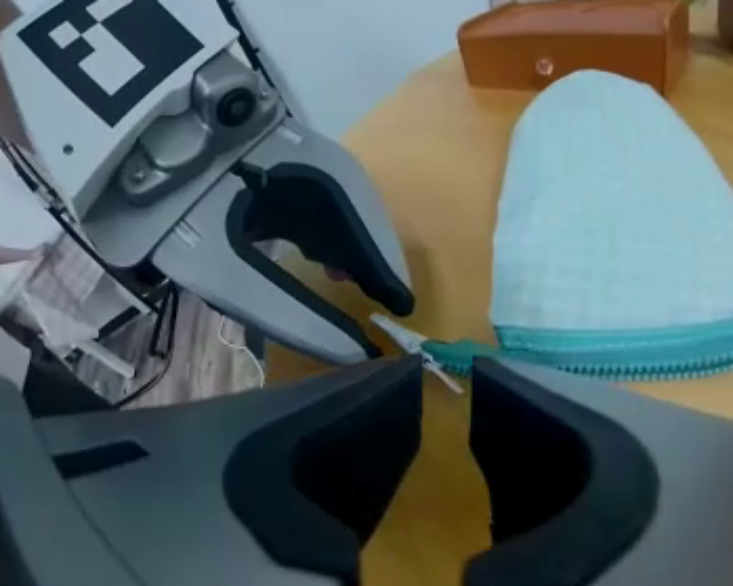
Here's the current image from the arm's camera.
Input: Between pixel [227, 55] and pixel [324, 45], which is further from where the shot was taken?
Output: Pixel [324, 45]
Input: Pixel [305, 160] to pixel [437, 38], how far?
Output: About 1678mm
Input: What's the range from the camera to pixel [234, 124]?
Output: About 121mm
Input: From the camera, how far is pixel [437, 38]?
Output: About 1253mm
